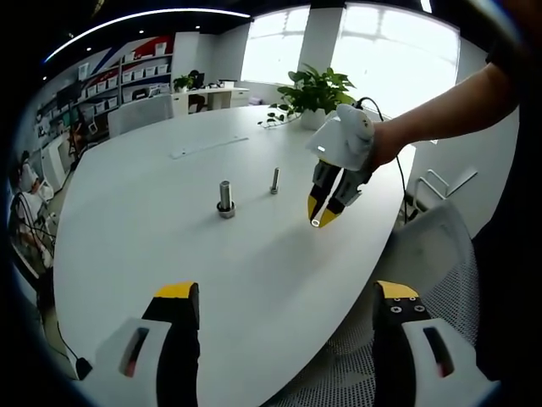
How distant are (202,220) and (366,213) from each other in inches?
13.96

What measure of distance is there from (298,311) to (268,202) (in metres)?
0.22

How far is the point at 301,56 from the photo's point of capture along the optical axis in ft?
7.28

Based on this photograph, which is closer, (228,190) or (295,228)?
(228,190)

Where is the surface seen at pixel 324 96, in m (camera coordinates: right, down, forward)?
(0.216, -0.558, 0.756)

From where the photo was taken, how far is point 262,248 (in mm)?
276

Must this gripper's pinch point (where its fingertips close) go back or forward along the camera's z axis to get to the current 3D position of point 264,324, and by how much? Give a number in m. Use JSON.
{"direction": "forward", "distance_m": 0.071}

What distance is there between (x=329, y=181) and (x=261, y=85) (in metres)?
3.70

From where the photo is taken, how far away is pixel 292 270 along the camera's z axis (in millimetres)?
253

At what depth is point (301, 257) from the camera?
10.80 inches

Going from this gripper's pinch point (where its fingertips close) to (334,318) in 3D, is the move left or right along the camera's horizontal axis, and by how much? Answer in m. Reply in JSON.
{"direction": "right", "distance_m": 0.067}

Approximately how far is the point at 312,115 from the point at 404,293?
3.022 ft

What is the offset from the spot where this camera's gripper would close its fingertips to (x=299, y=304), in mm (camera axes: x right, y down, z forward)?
(20, 71, 97)

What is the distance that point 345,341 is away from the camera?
17.4 centimetres

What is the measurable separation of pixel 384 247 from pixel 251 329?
0.29 metres

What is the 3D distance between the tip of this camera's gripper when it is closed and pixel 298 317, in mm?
119

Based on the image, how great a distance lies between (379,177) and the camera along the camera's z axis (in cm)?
57.0

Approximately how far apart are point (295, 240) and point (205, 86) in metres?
3.90

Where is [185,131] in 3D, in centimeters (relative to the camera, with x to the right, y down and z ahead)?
(-43.4, -34.4, 66.7)

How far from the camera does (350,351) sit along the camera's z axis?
16.0 centimetres

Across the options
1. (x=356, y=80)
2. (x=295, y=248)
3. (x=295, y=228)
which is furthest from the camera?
(x=356, y=80)

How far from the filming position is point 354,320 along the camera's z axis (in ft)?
0.65

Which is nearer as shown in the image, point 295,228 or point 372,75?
point 295,228

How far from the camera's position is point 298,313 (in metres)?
0.20

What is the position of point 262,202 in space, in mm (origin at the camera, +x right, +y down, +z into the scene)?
(-38, -11, 365)

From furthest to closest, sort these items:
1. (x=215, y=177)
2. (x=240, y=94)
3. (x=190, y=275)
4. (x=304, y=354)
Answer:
(x=240, y=94) > (x=215, y=177) > (x=190, y=275) > (x=304, y=354)
